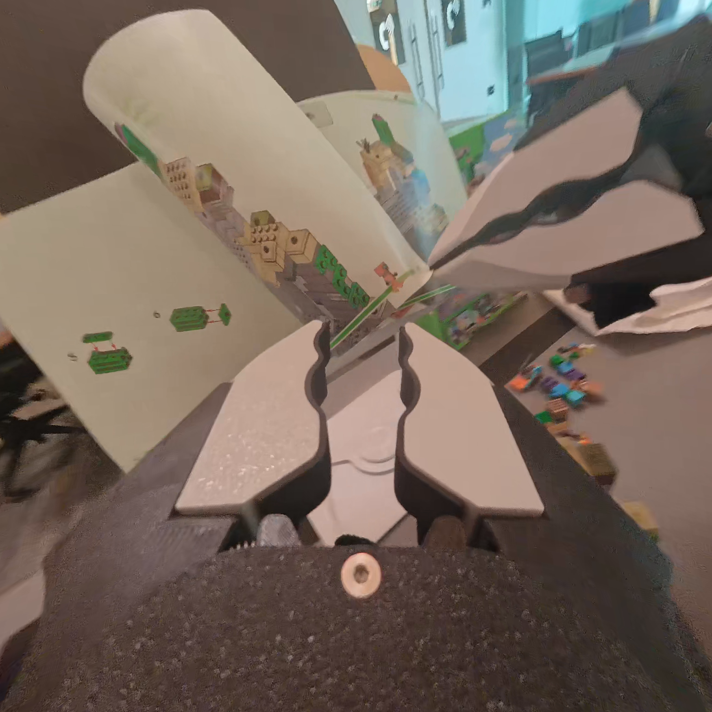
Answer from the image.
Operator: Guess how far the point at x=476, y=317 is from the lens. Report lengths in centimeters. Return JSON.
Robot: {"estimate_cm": 48.3}
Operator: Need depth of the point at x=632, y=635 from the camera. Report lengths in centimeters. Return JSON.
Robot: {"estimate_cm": 4.6}
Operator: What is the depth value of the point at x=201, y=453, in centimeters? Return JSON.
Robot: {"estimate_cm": 7.3}
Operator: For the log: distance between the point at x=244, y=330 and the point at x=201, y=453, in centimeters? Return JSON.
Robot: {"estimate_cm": 18.6}
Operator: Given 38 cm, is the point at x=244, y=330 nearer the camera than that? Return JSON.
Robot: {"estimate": true}
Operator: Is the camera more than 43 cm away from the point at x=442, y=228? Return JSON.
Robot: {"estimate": false}
